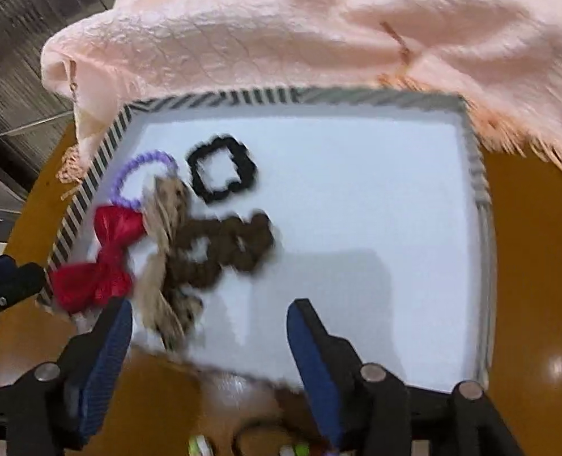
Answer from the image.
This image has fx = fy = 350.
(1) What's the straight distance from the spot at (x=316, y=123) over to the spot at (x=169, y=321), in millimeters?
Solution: 207 mm
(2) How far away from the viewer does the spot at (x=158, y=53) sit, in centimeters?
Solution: 31.5 cm
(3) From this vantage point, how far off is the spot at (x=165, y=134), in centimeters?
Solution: 33.5 cm
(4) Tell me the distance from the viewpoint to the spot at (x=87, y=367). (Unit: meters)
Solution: 0.073 m
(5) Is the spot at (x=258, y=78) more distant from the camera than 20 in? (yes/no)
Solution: no
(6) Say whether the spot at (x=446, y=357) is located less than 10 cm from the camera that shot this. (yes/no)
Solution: no
